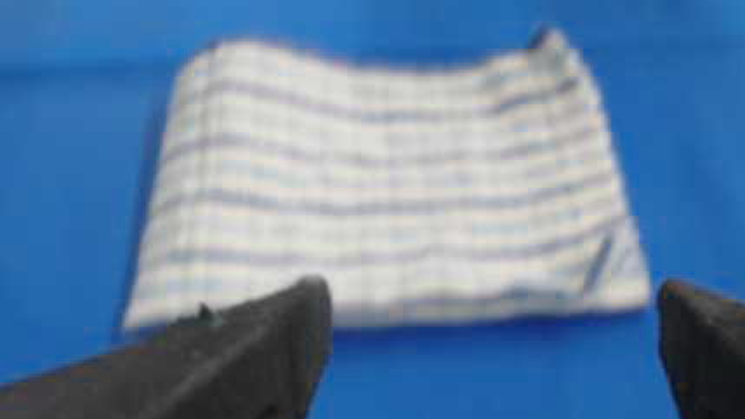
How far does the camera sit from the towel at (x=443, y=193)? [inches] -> 16.5 in
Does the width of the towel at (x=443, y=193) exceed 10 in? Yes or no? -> No
